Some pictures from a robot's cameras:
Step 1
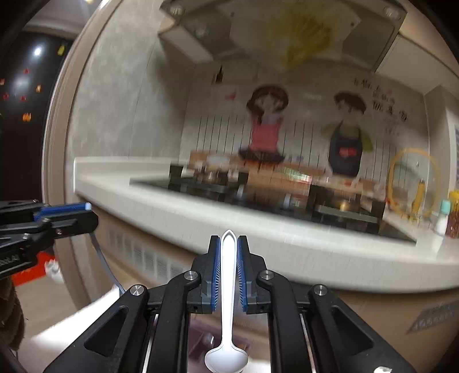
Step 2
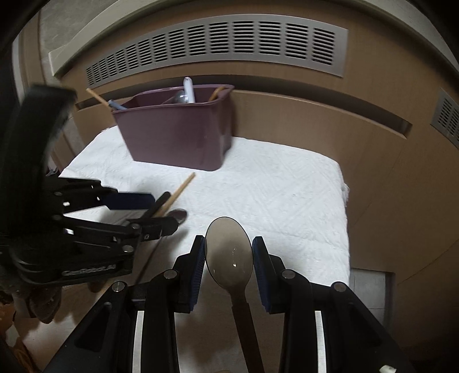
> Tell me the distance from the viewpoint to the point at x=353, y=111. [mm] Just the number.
198
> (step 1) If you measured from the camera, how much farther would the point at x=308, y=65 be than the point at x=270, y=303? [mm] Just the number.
550
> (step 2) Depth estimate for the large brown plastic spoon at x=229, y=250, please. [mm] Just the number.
124
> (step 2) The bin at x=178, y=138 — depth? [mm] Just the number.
220
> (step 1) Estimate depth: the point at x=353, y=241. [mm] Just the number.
198
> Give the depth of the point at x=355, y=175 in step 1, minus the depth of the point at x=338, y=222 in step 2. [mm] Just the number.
433
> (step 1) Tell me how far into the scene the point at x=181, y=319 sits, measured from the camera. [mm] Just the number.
52
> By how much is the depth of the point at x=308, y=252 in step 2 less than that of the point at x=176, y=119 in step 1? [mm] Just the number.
681
